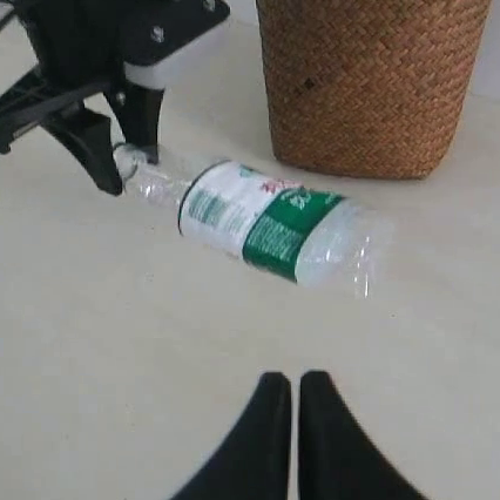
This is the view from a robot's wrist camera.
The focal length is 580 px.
Q1. Relative to the gripper, how far over to the left or right is the wicker basket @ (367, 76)?
A1. right 61 millimetres

Q2. How much reach is still needed along the approach axis to get level with the wicker basket?
A2. approx. 413 millimetres

